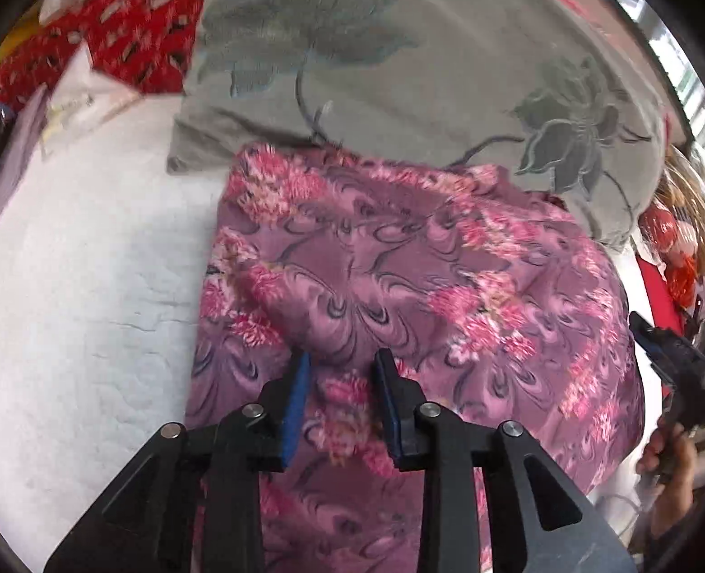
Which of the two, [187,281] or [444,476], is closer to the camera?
[444,476]

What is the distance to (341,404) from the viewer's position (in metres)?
0.102

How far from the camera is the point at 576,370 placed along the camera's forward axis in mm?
127

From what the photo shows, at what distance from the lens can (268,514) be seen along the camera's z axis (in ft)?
0.248

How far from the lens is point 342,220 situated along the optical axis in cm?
15.3

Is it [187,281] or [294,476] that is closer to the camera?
[294,476]

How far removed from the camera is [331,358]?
11.1cm

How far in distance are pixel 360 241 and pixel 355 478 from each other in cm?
11.4

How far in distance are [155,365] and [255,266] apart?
0.076 meters

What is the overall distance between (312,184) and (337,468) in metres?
0.152

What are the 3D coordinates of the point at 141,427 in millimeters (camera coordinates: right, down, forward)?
(-106, 71, 96)

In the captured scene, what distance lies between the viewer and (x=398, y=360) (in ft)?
0.380

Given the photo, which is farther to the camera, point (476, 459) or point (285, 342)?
point (285, 342)

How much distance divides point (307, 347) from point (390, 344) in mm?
36

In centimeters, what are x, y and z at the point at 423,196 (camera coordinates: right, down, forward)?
(4.9, -6.1, 17.8)

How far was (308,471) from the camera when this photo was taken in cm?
8.8

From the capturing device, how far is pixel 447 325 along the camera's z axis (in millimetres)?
127

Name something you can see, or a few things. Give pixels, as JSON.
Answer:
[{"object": "white quilted bed cover", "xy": [93, 307]}]
